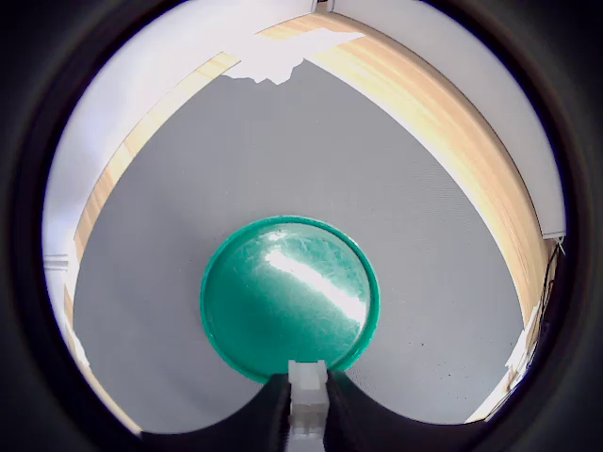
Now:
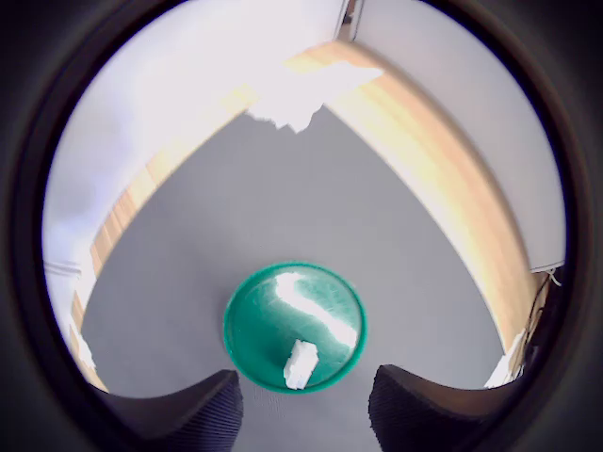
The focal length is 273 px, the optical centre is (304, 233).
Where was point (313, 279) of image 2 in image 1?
[306, 237]
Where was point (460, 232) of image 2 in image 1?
[469, 182]
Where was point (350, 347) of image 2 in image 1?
[359, 324]
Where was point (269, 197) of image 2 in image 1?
[250, 148]
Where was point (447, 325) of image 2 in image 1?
[468, 290]
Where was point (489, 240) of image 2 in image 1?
[500, 195]
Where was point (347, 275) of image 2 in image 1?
[347, 230]
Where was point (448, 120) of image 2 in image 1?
[439, 76]
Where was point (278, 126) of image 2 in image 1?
[257, 82]
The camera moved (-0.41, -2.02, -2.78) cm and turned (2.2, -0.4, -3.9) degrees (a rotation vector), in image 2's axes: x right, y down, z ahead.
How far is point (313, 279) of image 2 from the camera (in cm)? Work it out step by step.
Match in image 1: (306, 237)
Lens distortion: small
Without the rotation = (306, 237) rotated by (-2.2, 0.4, 3.9) degrees = (307, 248)
Disparity in y = 248 - 279 = -31 px
Pixels from centre = 248 - 233 = 15 px
Depth = (focal length · move down - pixels from centre · move ahead) / disparity = (273 · (-2.02) - 15 · (-2.78)) / (-31) = (-551.46 - (-41.7)) / (-31) = -509.76 / (-31) = 16.4 cm
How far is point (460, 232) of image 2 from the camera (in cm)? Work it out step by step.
Match in image 1: (469, 182)
Lens distortion: too large to triangulate
Depth by eye ≈ 16.9 cm
